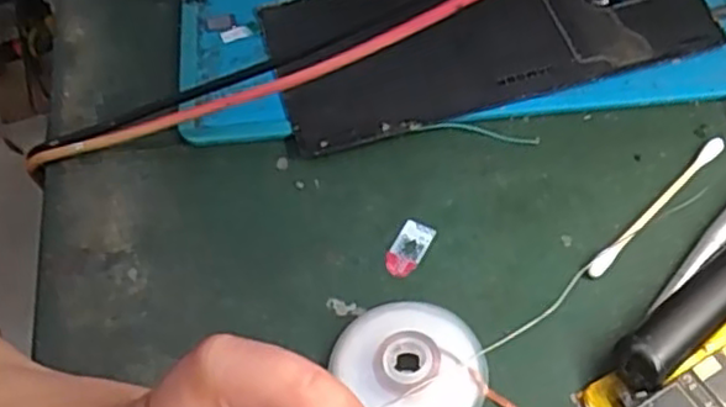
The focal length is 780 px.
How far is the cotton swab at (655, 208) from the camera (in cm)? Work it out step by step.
Edge pixels: (723, 138), (588, 277)
Actual size ≈ 6.3 cm
Apparent size = √((723 - 588)² + (277 - 138)²) = 194 px
Distance = focal length · actual size / apparent size = 780 · 6.3 / 194 = 25.3 cm
